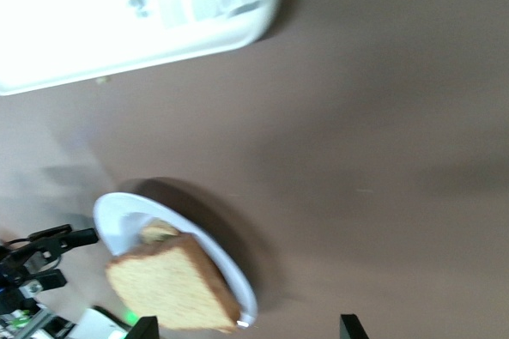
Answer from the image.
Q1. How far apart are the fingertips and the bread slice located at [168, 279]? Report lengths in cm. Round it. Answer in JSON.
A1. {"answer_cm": 21}

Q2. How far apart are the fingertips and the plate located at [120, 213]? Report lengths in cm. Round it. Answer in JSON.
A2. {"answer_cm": 27}

